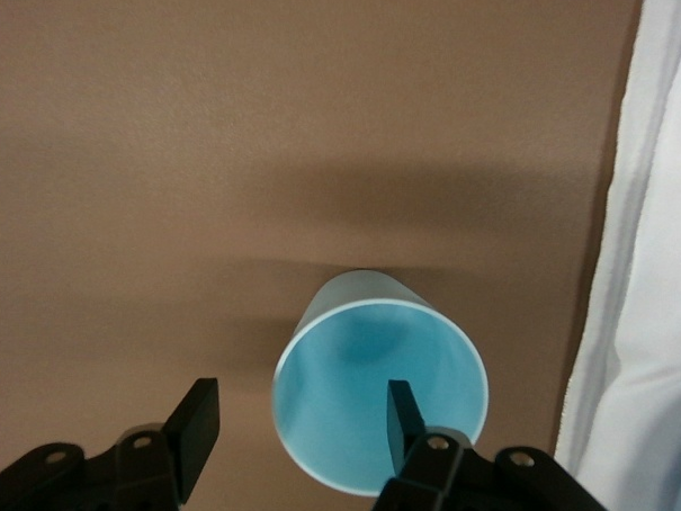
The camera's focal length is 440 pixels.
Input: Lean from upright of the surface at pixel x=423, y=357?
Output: 8 degrees
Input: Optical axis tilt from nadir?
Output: 11 degrees
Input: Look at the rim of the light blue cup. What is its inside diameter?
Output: 72 millimeters
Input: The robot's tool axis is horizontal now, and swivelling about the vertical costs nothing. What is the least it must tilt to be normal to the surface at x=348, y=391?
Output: 6 degrees
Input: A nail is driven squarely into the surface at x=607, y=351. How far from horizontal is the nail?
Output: 87 degrees
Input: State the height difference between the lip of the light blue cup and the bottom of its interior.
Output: 85 millimeters
